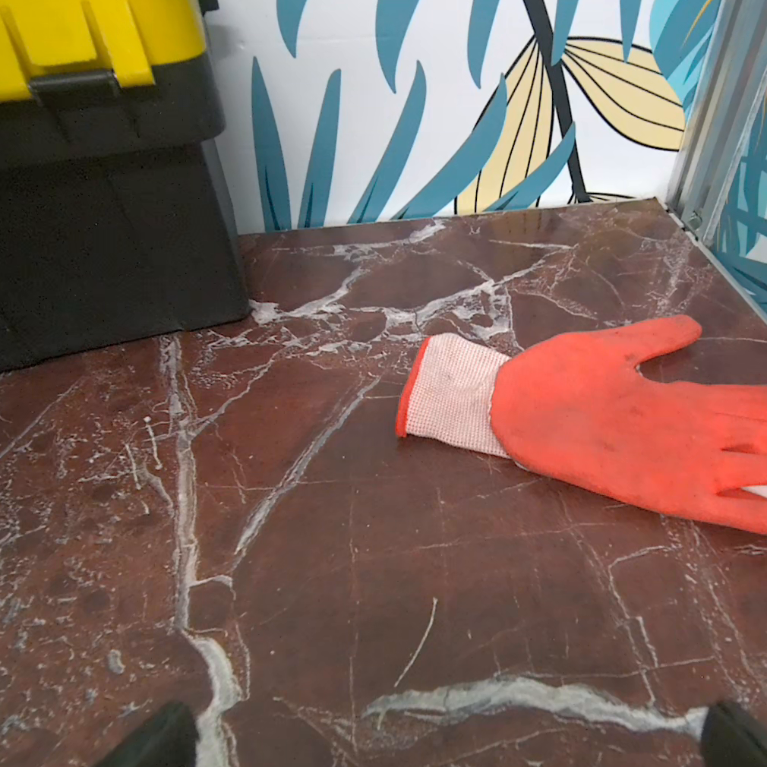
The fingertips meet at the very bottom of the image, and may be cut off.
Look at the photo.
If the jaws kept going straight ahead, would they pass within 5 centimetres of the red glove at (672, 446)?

no

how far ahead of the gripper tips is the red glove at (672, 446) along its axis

~0.149 metres

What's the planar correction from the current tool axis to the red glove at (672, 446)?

right by 0.104 metres, down by 0.023 metres

